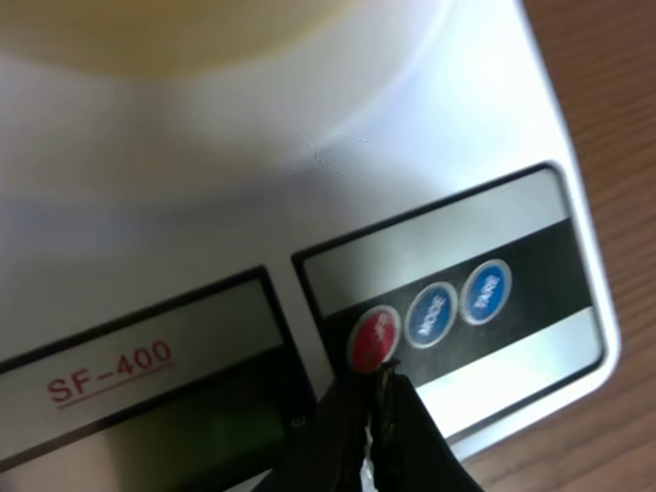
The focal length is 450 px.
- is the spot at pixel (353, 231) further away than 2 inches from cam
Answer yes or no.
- yes
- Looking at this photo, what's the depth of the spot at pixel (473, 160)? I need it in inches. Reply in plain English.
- I'd estimate 3.9 inches.
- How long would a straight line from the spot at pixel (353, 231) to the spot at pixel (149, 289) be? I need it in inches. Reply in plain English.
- Roughly 1.6 inches.
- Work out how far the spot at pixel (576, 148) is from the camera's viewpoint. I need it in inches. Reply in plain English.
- Approximately 5.0 inches.
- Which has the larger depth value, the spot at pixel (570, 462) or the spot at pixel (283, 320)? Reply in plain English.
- The spot at pixel (570, 462) is the farther one.
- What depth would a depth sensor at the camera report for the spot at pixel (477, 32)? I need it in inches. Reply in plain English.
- The spot at pixel (477, 32) sits about 3.9 inches away.
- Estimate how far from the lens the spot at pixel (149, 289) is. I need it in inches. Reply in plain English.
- The depth is 3.5 inches.
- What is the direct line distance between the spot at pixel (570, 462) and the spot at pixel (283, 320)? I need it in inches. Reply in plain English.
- 3.8 inches or so.
